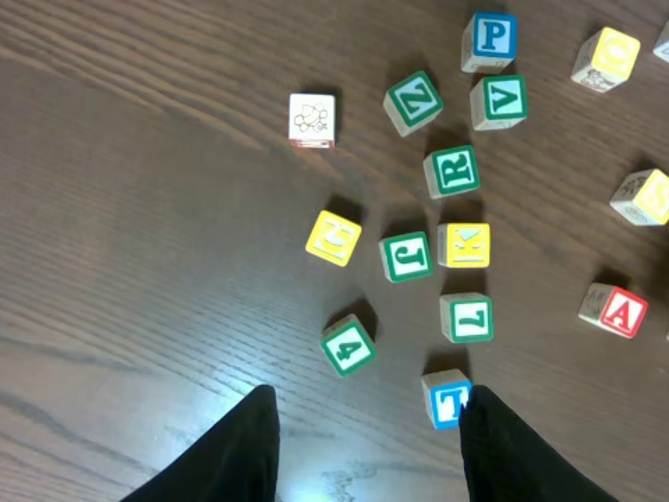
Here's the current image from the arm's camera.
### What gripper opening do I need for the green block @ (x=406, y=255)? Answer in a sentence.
The real-world width of the green block @ (x=406, y=255) is close to 3.3 centimetres.

